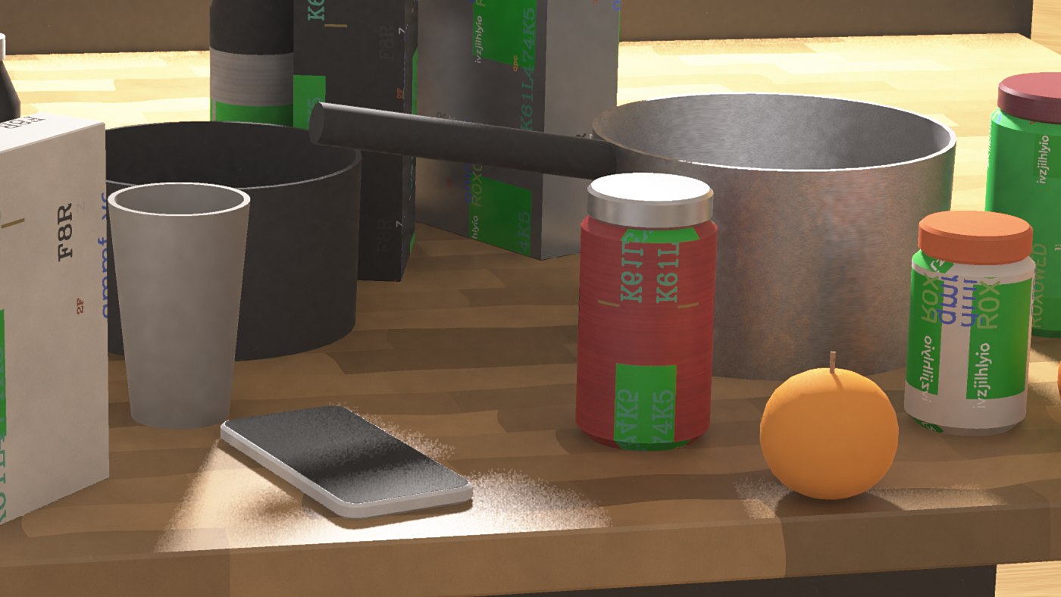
What's the z-distance of the cup at pixel x=179, y=298 from the camera? (Unit: feet) Answer in a sentence.
That's 5.3 feet.
The point at x=763, y=281 vs the point at x=123, y=528, which is nearer the lens? Tell me briefly.
The point at x=123, y=528.
Let me know whether the jar at pixel x=970, y=323 is farther from the camera than 3 feet. (yes/no)
Yes
What depth would a depth sensor at the camera report for the phone at pixel x=345, y=462? (Unit: feet) Tell me briefly.
Somewhere near 5.2 feet.
Is it the point at x=801, y=370 or the point at x=42, y=370 that's farther from the camera? Tell me briefly.
Farther: the point at x=801, y=370
Could you figure out which of the point at x=22, y=140 and the point at x=173, y=167 is farther away? Tell me briefly.
Farther: the point at x=173, y=167
